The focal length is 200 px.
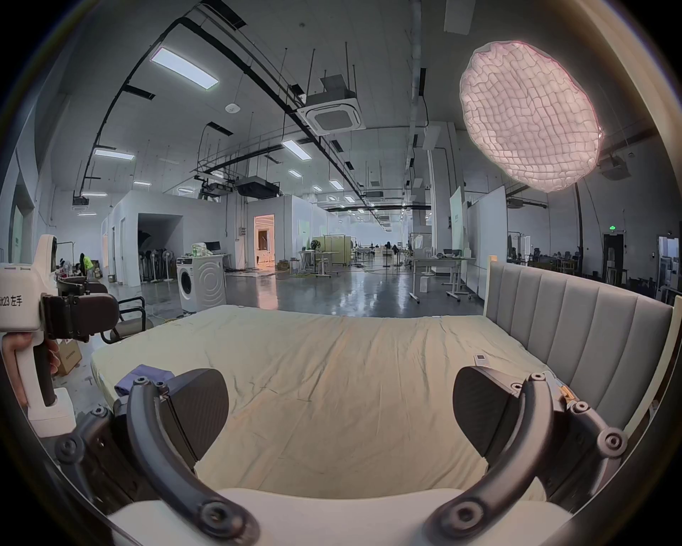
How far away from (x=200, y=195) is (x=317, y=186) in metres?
4.88

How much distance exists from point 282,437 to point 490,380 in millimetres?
503

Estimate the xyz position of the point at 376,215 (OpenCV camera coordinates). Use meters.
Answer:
(1.337, -2.202, 7.441)

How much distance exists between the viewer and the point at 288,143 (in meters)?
3.99

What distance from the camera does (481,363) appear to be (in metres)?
0.60

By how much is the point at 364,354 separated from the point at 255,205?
8.34 metres

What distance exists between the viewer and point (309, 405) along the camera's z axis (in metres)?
0.49

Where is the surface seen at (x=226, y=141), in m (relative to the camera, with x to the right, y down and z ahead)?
(-4.178, -4.780, 5.516)

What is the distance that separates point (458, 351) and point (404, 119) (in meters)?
6.92

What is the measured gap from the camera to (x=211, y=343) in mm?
813

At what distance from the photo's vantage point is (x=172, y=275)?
557.3cm

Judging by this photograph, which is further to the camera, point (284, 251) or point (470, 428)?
point (284, 251)

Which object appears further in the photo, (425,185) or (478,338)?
(425,185)

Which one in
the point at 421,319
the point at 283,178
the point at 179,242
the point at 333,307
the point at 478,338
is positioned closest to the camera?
the point at 478,338

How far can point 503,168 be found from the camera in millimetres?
877

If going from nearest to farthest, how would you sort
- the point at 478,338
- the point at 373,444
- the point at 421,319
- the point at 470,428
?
the point at 470,428, the point at 373,444, the point at 478,338, the point at 421,319

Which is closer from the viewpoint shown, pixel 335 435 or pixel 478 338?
pixel 335 435

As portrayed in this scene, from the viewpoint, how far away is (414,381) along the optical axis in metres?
0.58

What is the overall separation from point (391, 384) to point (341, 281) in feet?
15.74

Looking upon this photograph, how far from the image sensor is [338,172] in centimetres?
733.3

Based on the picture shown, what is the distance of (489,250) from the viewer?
267.7 centimetres

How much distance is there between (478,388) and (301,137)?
6.15m

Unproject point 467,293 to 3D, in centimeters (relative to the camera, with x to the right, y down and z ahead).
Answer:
(242.8, 39.5, 338.7)
